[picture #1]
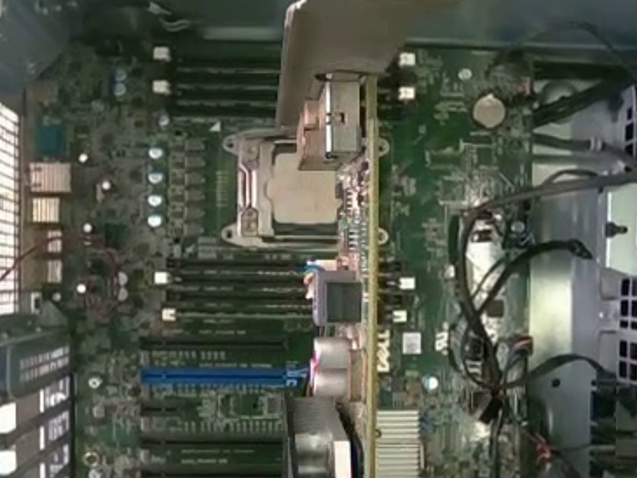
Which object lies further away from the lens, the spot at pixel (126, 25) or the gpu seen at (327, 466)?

The spot at pixel (126, 25).

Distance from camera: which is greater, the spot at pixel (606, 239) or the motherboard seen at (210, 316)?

The motherboard seen at (210, 316).

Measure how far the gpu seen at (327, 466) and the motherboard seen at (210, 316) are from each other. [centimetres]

~30.4 cm.

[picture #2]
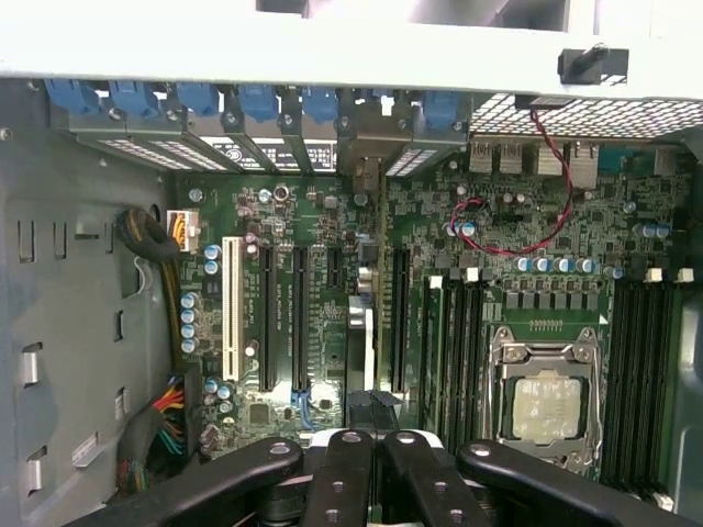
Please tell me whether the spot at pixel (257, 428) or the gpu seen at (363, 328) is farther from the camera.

The spot at pixel (257, 428).

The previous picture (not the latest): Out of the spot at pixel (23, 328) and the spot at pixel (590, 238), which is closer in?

The spot at pixel (23, 328).

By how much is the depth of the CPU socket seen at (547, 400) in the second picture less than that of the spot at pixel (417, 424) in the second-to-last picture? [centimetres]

15.0 cm.

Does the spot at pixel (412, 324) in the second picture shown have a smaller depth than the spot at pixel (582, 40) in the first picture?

Yes.

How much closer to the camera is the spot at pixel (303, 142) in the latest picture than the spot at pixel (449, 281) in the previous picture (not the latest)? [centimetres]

26.7 cm.

